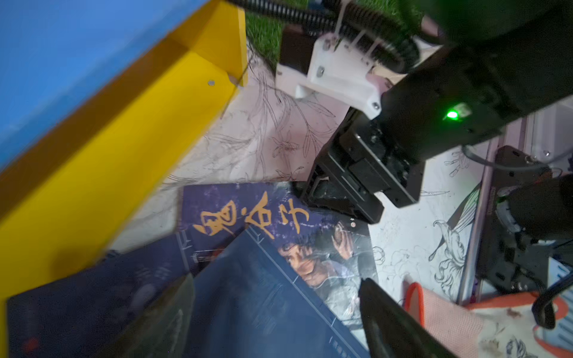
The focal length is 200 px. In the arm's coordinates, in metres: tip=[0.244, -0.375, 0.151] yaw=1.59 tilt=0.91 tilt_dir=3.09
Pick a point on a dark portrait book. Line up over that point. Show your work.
Dark portrait book: at (321, 240)
Going straight down, the gripper lands at: (267, 282)
Error right in the image ≈ 0.061 m
Error up in the image ≈ 0.039 m
Image right, in the arm's axes = (cos(yaw), sin(yaw)) = (cos(1.59), sin(1.59)) = (-0.019, 1.000)
Image up, in the arm's axes = (-sin(yaw), cos(yaw)) = (-1.000, -0.019)
Move = error right × image right + error up × image up = 0.061 × (-0.019, 1.000) + 0.039 × (-1.000, -0.019) = (-0.040, 0.060) m
Target = tip + move = (0.244, -0.375) + (-0.040, 0.060) = (0.204, -0.315) m
Length of the move = √((-0.040)² + 0.060²) = 0.072 m
Already lined up (within 0.02 m)? 0.072 ≥ 0.02, so no
